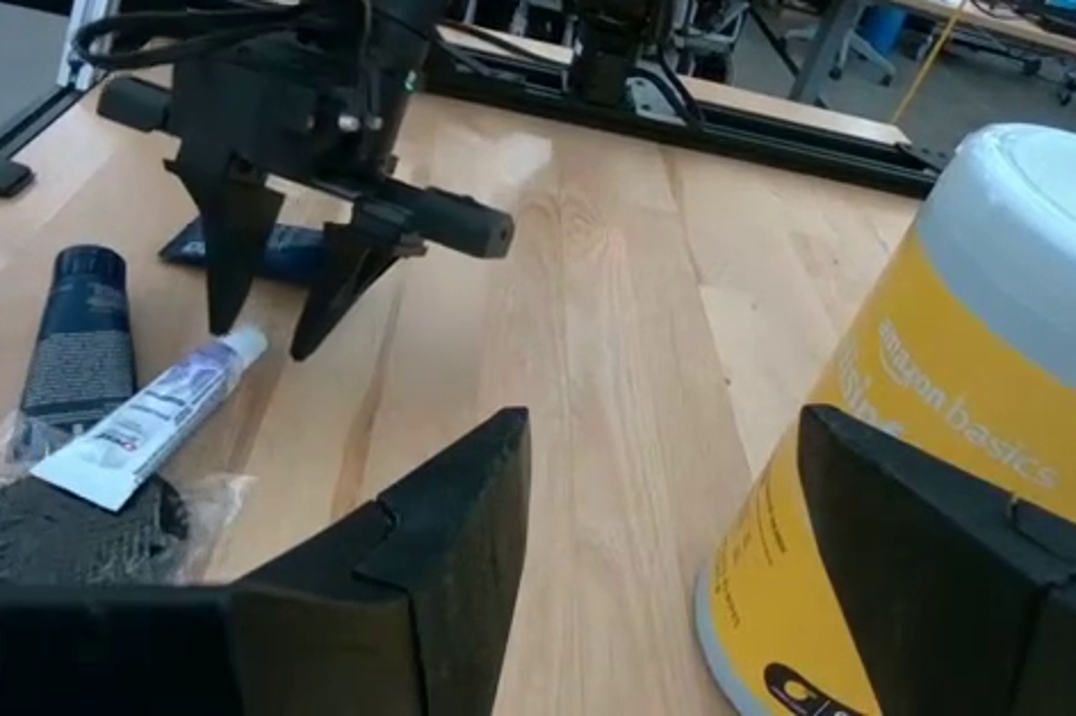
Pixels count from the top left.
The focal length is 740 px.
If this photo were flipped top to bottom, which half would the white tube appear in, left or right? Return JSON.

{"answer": "left"}

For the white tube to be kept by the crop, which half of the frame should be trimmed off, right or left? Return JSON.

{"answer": "right"}

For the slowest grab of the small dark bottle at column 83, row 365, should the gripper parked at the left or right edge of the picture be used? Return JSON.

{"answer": "right"}

